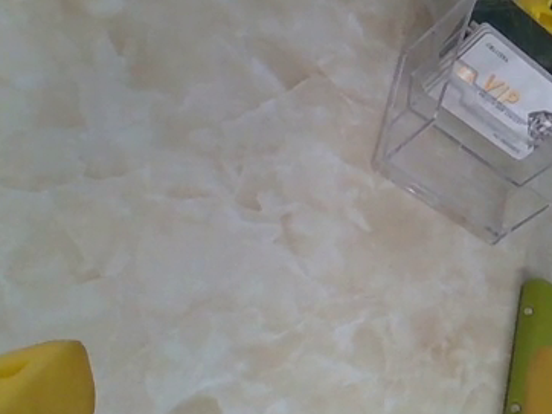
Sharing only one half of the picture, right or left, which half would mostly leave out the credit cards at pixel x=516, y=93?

left

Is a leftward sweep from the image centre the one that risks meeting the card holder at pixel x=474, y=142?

no

